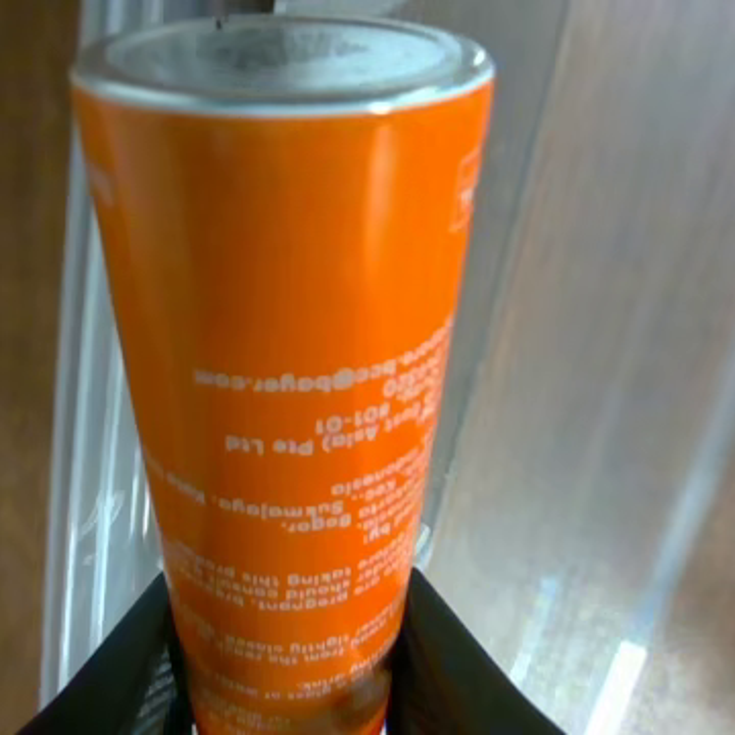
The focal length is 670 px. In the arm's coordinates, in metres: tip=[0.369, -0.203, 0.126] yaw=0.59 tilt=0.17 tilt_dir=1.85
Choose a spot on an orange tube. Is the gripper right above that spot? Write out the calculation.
Orange tube: pixel (282, 197)
Spot straight below the gripper: (290, 603)
Offset right in the picture ≈ -0.002 m
Offset up in the picture ≈ 0.058 m
Picture right, in the arm's axes = (cos(yaw), sin(yaw)) = (cos(0.59), sin(0.59)) = (0.831, 0.556)
Picture up, in the arm's axes = (-sin(yaw), cos(yaw)) = (-0.556, 0.831)
Move = offset right × picture right + offset up × picture up = -0.002 × (0.831, 0.556) + 0.058 × (-0.556, 0.831) = (-0.034, 0.047) m
Goal = tip + move = (0.369, -0.203) + (-0.034, 0.047) = (0.335, -0.156) m
Distance to move = √((-0.034)² + 0.047²) = 0.058 m
Lined up (within 0.02 m)? 0.058 ≥ 0.02, so no
